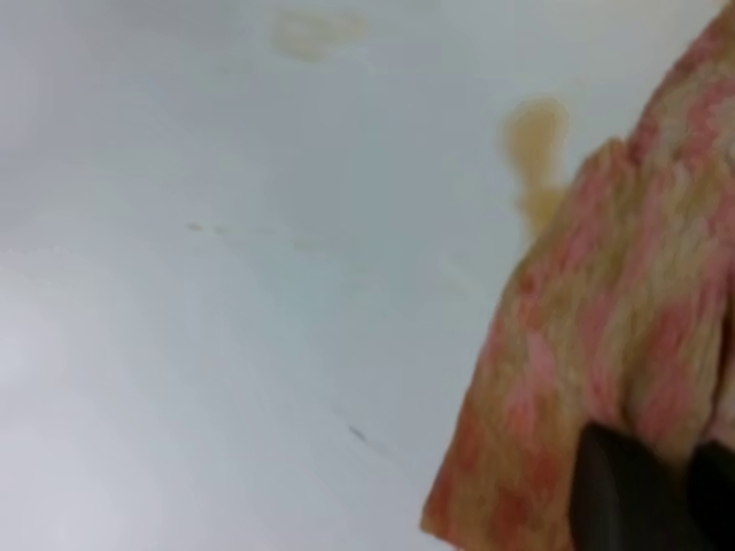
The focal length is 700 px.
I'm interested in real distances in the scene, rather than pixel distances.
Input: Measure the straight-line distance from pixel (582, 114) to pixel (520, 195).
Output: 28 millimeters
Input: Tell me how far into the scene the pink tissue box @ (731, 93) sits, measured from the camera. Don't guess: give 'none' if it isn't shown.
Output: none
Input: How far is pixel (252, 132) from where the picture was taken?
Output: 210 millimeters
